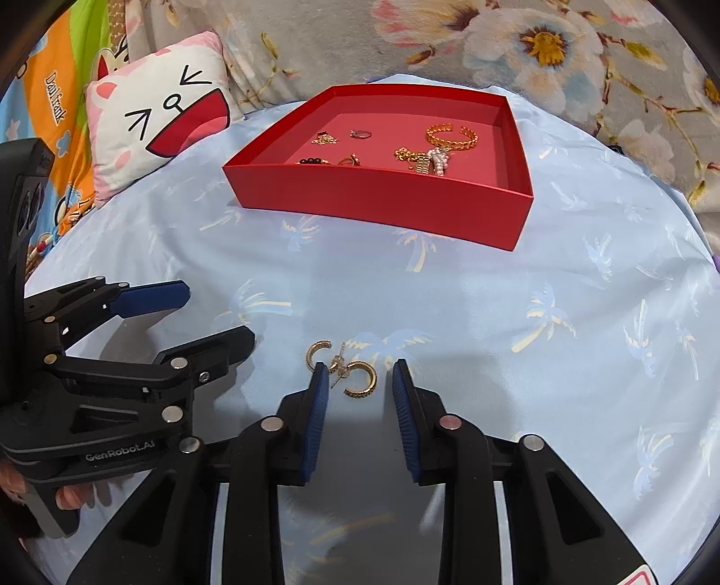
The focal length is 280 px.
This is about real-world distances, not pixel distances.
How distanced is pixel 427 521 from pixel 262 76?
0.699m

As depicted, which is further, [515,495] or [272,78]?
[272,78]

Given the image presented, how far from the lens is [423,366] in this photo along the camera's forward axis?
5.08 inches

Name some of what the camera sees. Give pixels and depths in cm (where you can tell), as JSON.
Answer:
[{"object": "cloth", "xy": [495, 315], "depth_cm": 14.3}, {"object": "box", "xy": [378, 198], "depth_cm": 18.0}, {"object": "bangle", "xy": [451, 135]}, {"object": "ring", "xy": [361, 134]}]

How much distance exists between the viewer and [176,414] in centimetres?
6.8

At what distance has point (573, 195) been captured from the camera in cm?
20.7

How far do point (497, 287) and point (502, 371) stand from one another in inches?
2.23

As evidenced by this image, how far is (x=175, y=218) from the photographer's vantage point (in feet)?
0.813

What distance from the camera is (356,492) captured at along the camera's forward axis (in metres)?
0.094

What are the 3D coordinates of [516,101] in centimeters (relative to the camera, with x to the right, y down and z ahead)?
(21.5, -28.0, 26.7)

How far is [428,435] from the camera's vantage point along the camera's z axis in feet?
0.246

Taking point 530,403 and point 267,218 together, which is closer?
point 530,403

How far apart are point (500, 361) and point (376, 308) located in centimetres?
7.2

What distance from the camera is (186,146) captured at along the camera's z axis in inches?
15.93

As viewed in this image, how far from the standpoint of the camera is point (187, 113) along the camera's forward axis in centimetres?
36.8

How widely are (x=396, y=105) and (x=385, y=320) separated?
32.7 cm

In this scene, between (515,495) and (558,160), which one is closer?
(515,495)

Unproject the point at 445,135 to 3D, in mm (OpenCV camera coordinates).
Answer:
(98, -197, 274)
